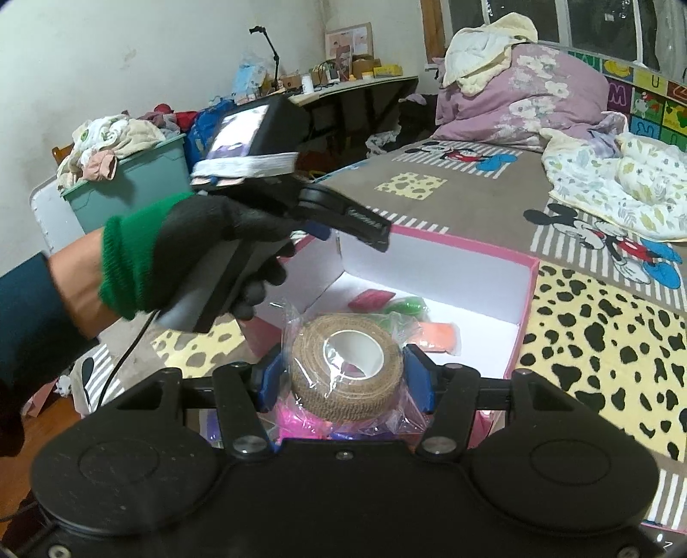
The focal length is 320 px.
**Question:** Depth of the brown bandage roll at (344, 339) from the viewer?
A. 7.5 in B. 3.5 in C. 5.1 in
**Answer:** C. 5.1 in

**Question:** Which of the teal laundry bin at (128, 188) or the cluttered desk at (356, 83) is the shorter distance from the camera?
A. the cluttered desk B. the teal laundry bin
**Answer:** B. the teal laundry bin

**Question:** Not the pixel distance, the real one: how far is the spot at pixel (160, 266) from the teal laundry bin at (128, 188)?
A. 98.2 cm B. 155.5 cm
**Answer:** A. 98.2 cm

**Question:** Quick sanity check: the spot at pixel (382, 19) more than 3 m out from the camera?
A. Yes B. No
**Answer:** B. No

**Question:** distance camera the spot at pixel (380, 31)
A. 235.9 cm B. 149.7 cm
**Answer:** B. 149.7 cm

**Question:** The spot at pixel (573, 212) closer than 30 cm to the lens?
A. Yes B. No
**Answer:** B. No

